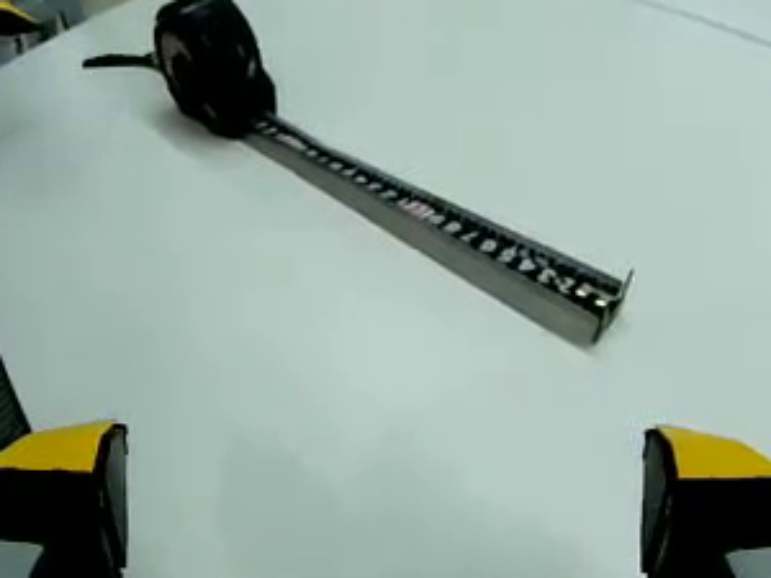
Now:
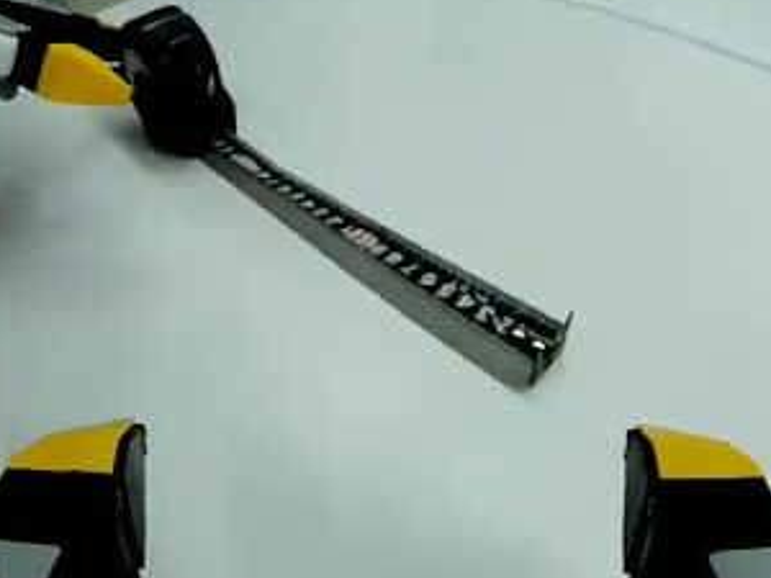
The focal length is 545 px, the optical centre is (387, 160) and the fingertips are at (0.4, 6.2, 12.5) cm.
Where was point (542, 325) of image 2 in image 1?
[603, 284]
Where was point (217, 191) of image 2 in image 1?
[262, 169]
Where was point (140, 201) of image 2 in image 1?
[183, 180]
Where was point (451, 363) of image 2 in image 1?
[511, 324]
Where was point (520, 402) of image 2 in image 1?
[582, 359]
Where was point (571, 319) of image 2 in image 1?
[631, 277]
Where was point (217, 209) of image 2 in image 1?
[263, 186]
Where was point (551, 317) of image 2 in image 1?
[612, 276]
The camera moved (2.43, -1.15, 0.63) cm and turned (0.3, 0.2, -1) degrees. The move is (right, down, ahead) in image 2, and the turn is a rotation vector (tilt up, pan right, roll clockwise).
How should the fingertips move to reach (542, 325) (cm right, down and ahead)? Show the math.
Match in image 1: (603, 284)
Lens distortion: too large to triangulate
Depth ~ 19.8 cm
Right of the camera ~ 6.0 cm
Down from the camera ~ 6.4 cm
From the fingertips = (right, down, depth) - fingertips = (6.0, 6.4, 19.8) - (0.4, 6.2, 12.5) = (5.6, 0.2, 7.3) cm
Between the fingers? no
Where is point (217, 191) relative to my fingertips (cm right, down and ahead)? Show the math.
Match in image 1: (262, 169)
Lens distortion: too large to triangulate
Depth ~ 29.4 cm
Right of the camera ~ -9.5 cm
Down from the camera ~ 1.7 cm
From the fingertips = (right, down, depth) - fingertips = (-9.5, 1.7, 29.4) - (0.4, 6.2, 12.5) = (-9.9, -4.5, 16.9) cm
Between the fingers? no
